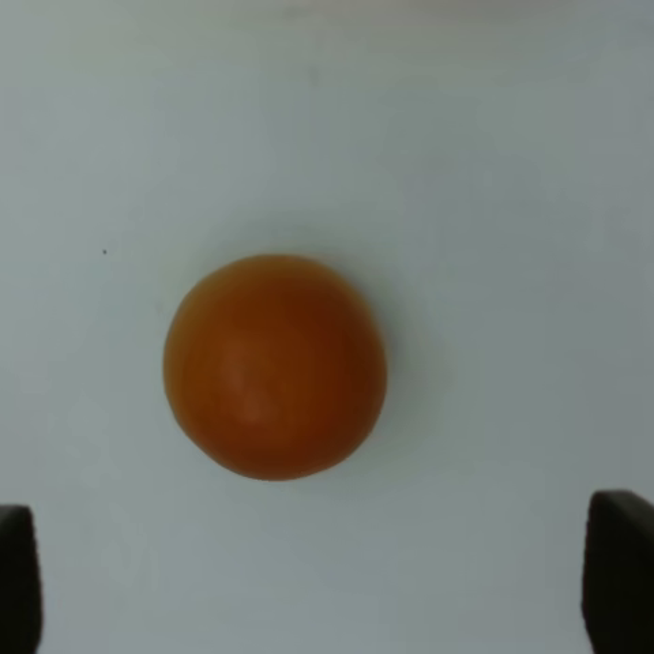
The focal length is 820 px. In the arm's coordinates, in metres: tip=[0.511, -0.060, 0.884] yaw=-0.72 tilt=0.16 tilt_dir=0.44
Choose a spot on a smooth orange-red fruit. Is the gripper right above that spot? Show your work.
Smooth orange-red fruit: pixel (275, 365)
Where the gripper would land: (272, 349)
Gap right in the picture ≈ 0.001 m
Gap up in the picture ≈ -0.004 m
Picture right, in the arm's axes = (cos(yaw), sin(yaw)) = (cos(-0.72), sin(-0.72)) = (0.752, -0.659)
Picture up, in the arm's axes = (-sin(yaw), cos(yaw)) = (0.659, 0.752)
Move = gap right × picture right + gap up × picture up = 0.001 × (0.752, -0.659) + (-0.004) × (0.659, 0.752) = (-0.002, -0.004) m
Target = tip + move = (0.511, -0.060) + (-0.002, -0.004) = (0.509, -0.064) m
Length of the move = √((-0.002)² + (-0.004)²) = 0.004 m
Lined up (within 0.02 m)? 0.004 < 0.02, so yes
